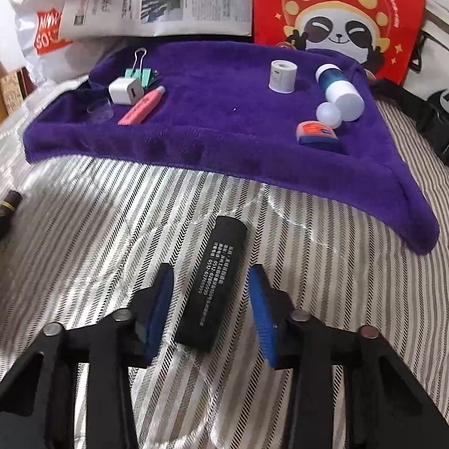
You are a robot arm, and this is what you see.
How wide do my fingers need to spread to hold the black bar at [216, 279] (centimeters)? Roughly 2.2cm
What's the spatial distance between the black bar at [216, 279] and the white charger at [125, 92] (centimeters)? Roughly 21.0cm
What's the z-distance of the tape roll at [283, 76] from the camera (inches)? Roughly 8.5in
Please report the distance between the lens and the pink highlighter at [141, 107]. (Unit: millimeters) Roughly 212mm
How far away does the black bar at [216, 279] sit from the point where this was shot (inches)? Roughly 4.9in
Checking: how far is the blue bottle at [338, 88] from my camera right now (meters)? Roughly 0.185m
